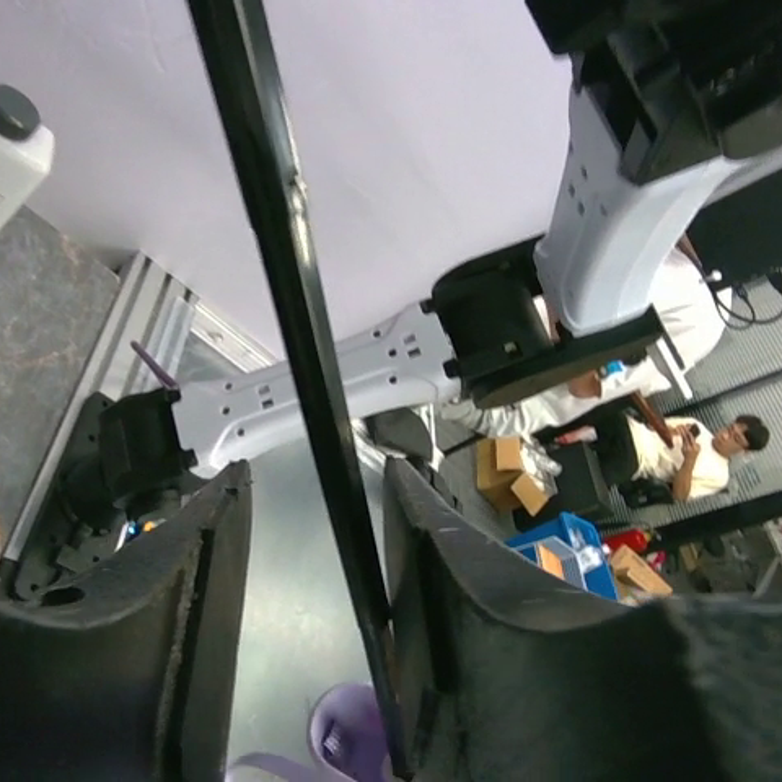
[INFO] gripper lateral delta to the round cap: 20.0 centimeters left
[INFO] the round cap depth along approach from the gripper tips: 32.4 centimeters
